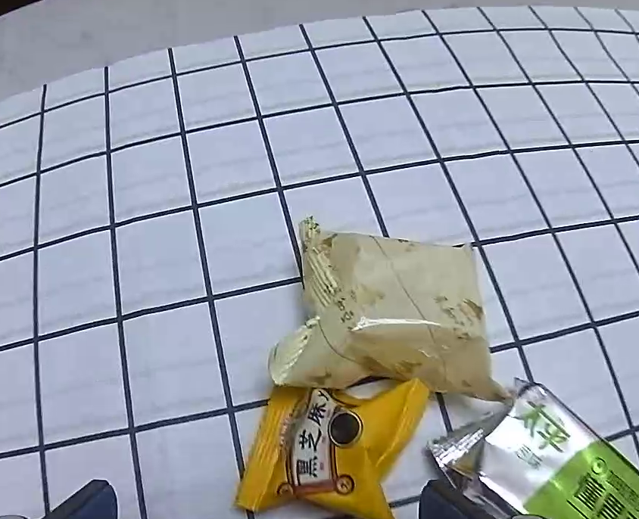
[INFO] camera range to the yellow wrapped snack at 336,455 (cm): 16.7
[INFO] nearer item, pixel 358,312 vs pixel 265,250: pixel 358,312
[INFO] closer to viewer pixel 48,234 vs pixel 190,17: pixel 48,234
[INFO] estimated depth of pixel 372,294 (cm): 17.6
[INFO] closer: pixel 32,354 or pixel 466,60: pixel 32,354
